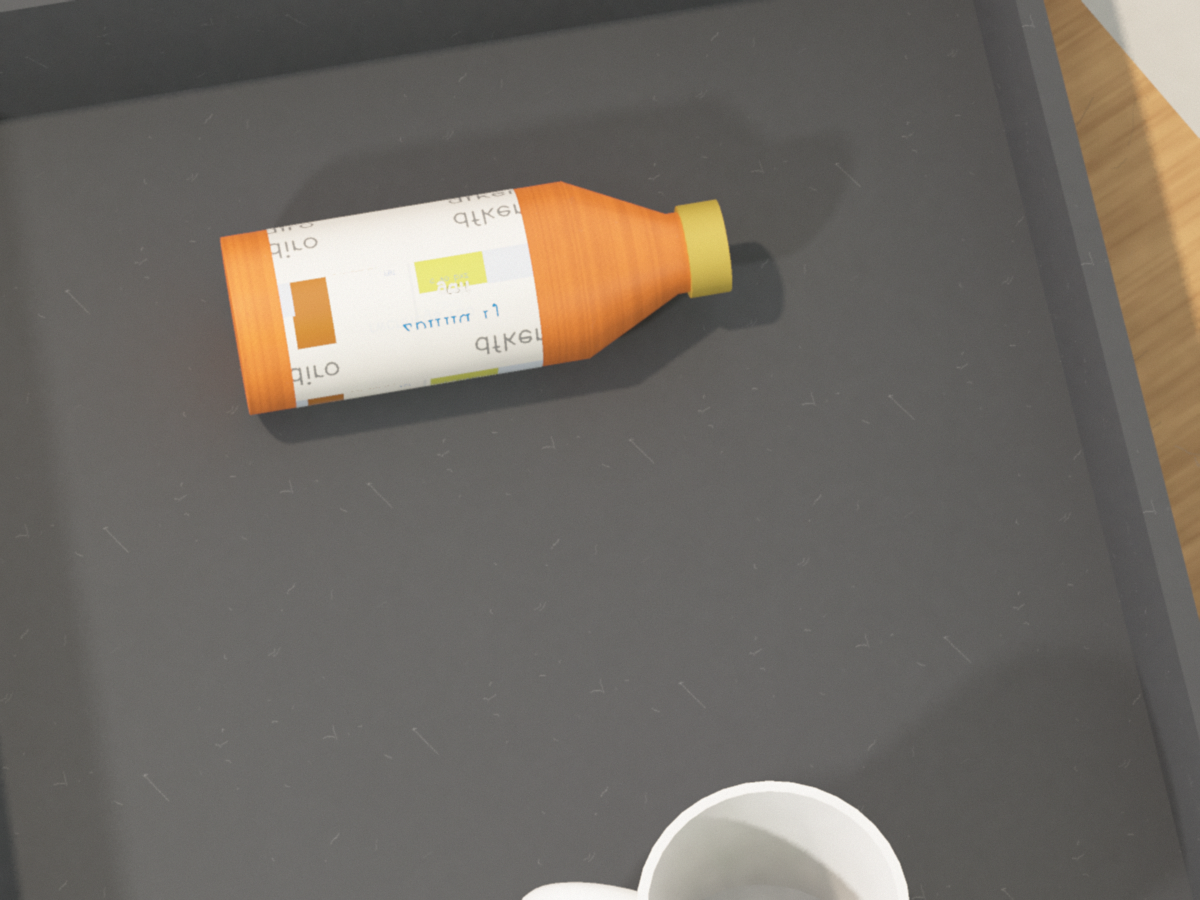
<question>distance camera the bottle near (457, 289)
Answer in m. Leave out the unit.</question>
<answer>1.62</answer>
<question>Is the spot at (14, 305) less than 0.7 meters from the camera? Answer yes or no.</question>
<answer>no</answer>
<question>I want to know how far the spot at (407, 705) is from the camera. Answer in m. Leave out the unit.</question>
<answer>1.63</answer>
<question>The spot at (560, 445): more than 2 meters from the lens or not? Answer yes or no.</question>
<answer>no</answer>
<question>How far does the spot at (478, 735) lie from the point of view of this shot (m)? Leave out the unit.</question>
<answer>1.62</answer>
